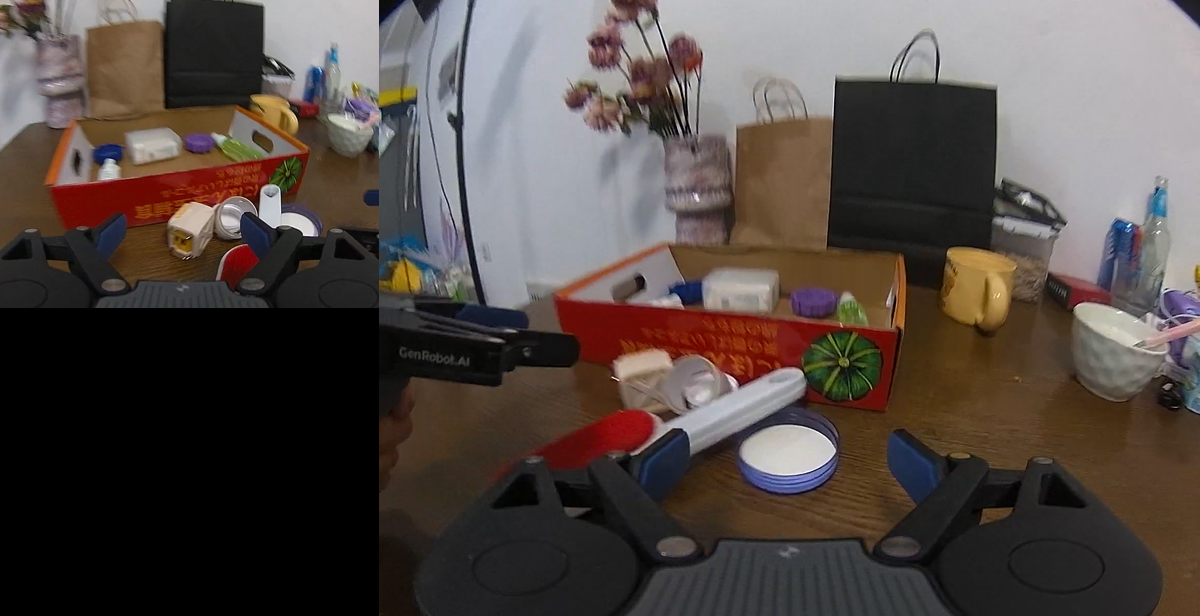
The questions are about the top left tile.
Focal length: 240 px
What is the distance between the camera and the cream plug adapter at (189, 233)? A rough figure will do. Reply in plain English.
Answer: The range from the camera to the cream plug adapter at (189, 233) is 21 cm.
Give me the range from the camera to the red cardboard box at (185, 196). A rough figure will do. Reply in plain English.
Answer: By my estimate, the red cardboard box at (185, 196) is 26 cm from the camera.
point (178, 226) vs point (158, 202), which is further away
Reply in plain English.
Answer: Seen from the camera, of point (178, 226) and point (158, 202) the further one is point (158, 202).
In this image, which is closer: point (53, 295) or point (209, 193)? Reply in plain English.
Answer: Comparing point (53, 295) with point (209, 193), the nearer to the camera is point (53, 295).
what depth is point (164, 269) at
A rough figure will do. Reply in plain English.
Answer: Looking through the camera, point (164, 269) is about 21 cm away.
